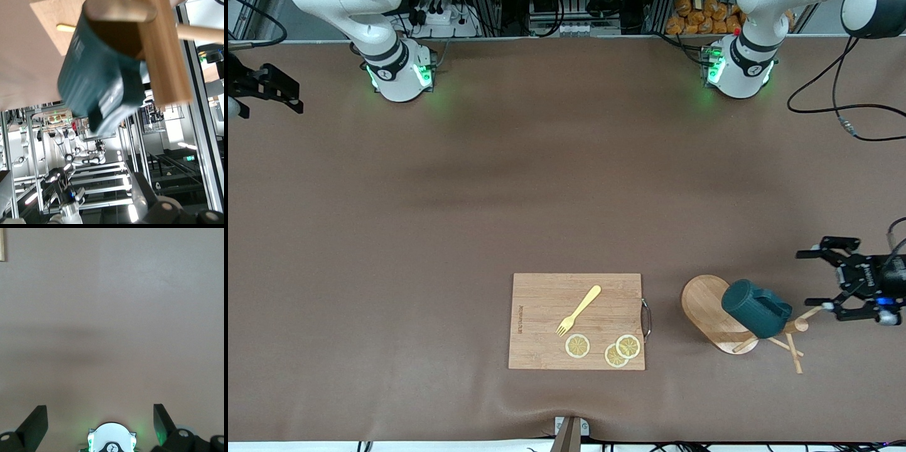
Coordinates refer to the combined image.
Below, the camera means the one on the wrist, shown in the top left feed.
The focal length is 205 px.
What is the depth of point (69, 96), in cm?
20.9
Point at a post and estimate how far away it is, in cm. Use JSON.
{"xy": [162, 45], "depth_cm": 13.2}
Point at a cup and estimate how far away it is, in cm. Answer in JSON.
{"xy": [99, 82], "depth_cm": 17.0}
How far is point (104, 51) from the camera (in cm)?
14.9
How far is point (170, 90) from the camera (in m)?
0.129
